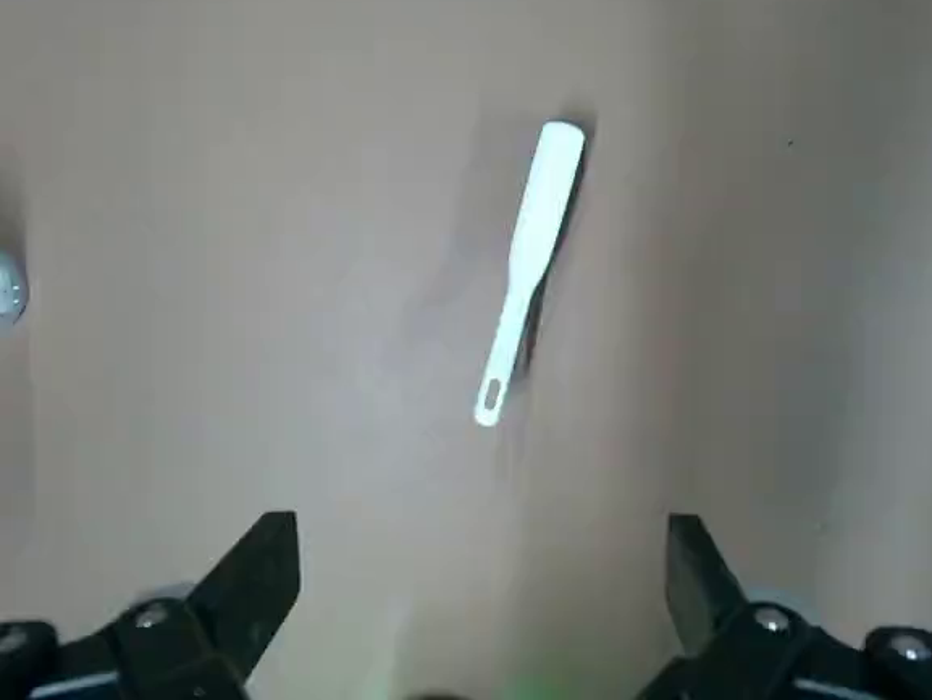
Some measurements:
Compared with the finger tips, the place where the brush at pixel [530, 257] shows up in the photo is higher.
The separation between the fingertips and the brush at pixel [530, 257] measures 0.432 metres.
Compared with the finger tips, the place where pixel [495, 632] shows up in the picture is lower.
